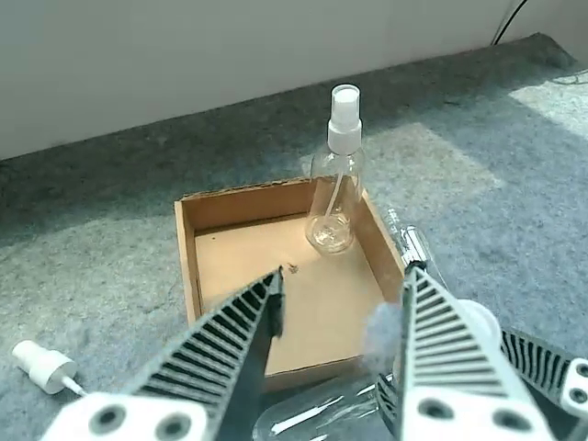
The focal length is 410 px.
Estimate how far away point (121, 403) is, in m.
0.08
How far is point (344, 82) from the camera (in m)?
0.52
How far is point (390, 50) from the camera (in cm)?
53.4
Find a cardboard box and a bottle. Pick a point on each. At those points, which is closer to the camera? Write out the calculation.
Cardboard box: pixel (237, 233), depth ≈ 35.8 cm
Bottle: pixel (337, 164), depth ≈ 29.2 cm
Depths: 29.2 < 35.8
Answer: bottle
